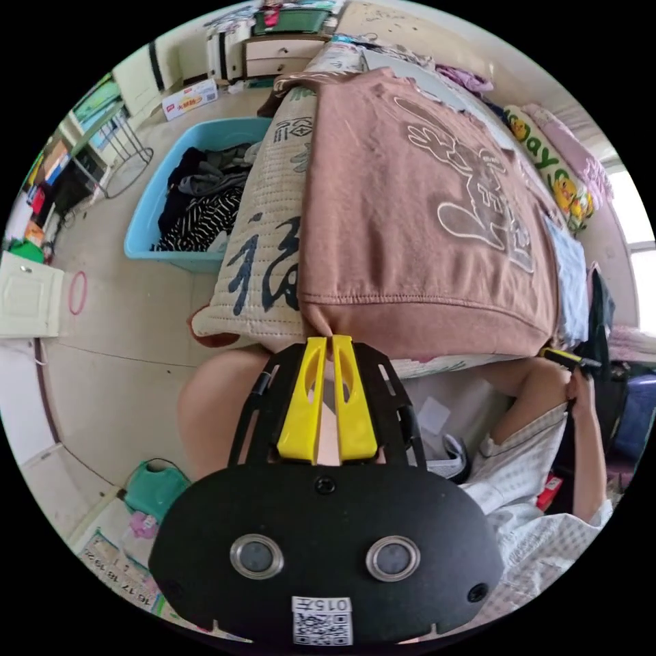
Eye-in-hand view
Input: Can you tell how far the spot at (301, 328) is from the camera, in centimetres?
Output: roughly 14.6 centimetres
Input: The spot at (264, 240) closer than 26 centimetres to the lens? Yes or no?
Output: yes
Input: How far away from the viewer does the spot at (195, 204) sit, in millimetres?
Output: roughly 344 millimetres
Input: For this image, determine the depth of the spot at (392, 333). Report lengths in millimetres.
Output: roughly 151 millimetres
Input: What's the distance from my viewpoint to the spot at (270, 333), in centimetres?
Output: roughly 14.9 centimetres
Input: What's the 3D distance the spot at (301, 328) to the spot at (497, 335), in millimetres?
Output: roughly 228 millimetres
